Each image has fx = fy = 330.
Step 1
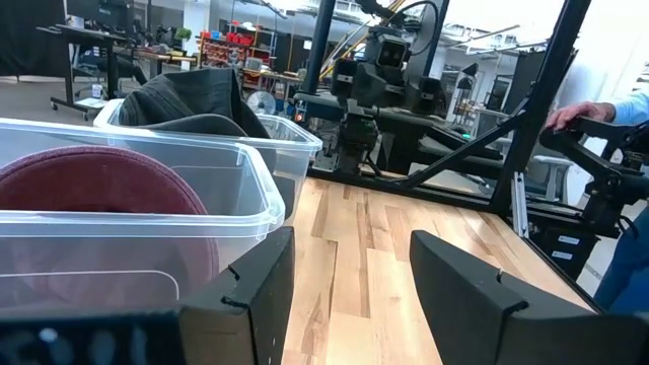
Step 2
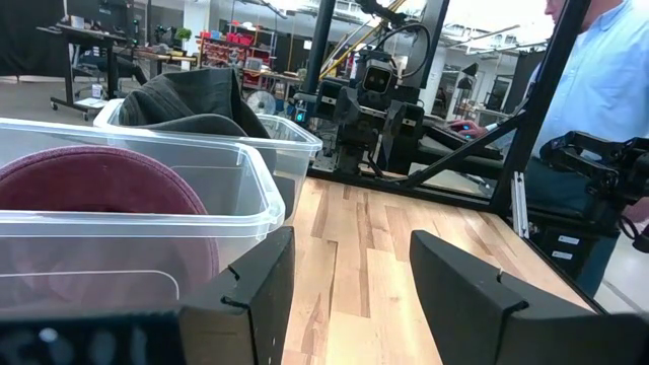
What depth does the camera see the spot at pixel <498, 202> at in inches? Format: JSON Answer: {"result_in": 30}
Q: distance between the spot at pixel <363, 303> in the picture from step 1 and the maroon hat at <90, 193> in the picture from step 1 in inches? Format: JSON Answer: {"result_in": 12}
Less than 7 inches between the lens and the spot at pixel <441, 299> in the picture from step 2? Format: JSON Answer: {"result": true}
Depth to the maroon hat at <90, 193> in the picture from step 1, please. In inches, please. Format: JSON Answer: {"result_in": 9}
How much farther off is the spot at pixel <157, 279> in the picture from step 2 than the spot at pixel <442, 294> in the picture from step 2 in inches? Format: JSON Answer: {"result_in": 5}
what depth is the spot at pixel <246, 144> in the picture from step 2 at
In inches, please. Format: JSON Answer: {"result_in": 15}
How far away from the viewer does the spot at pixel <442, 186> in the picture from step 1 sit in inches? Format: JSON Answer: {"result_in": 33}
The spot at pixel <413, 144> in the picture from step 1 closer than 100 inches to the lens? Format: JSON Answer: {"result": true}
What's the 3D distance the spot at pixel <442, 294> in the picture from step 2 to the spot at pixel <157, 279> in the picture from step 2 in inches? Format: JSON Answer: {"result_in": 7}
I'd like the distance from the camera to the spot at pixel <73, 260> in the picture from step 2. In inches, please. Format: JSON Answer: {"result_in": 7}
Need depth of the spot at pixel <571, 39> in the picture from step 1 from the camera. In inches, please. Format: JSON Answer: {"result_in": 26}
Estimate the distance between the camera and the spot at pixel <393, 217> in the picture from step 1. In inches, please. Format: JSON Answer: {"result_in": 25}
